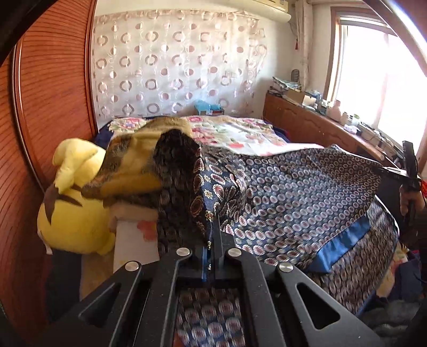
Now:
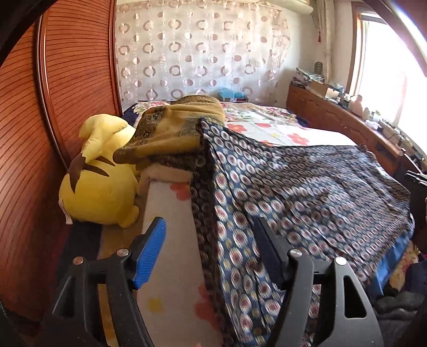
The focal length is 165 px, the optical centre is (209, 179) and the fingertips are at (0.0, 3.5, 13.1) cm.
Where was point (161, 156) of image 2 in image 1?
[125, 195]
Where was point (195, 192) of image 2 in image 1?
[162, 231]
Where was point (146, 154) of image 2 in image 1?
[110, 193]
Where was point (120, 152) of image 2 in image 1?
[86, 189]
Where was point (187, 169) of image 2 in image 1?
[152, 207]
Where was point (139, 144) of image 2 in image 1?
[105, 180]
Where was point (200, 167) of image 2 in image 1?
[164, 205]
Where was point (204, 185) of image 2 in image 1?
[171, 223]
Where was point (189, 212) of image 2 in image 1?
[155, 254]
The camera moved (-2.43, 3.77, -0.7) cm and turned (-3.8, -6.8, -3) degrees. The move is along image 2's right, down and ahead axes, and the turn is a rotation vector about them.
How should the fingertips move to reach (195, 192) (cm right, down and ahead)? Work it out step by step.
Match in image 1: (162, 231)
Lens distortion: too large to triangulate
Depth ≈ 21.8 cm
Right of the camera = (x − centre x) × depth / focal length = (195 − 209) × 21.8 / 165 = -1.8 cm
Down from the camera = (y − centre y) × depth / focal length = (192 − 179) × 21.8 / 165 = 1.7 cm
From the fingertips = (right, down, depth) − fingertips = (-1.8, 1.7, 21.8) − (0.0, 3.5, 13.1) = (-1.8, -1.8, 8.7) cm
Would the fingertips close on that exact spot? no
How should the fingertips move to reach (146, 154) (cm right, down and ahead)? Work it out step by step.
Match in image 1: (110, 193)
Lens distortion: too large to triangulate
Depth ≈ 23.5 cm
Right of the camera ≈ -9.5 cm
Down from the camera ≈ -3.7 cm
From the fingertips = (right, down, depth) − fingertips = (-9.5, -3.7, 23.5) − (0.0, 3.5, 13.1) = (-9.5, -7.2, 10.4) cm
Would the fingertips close on that exact spot? no
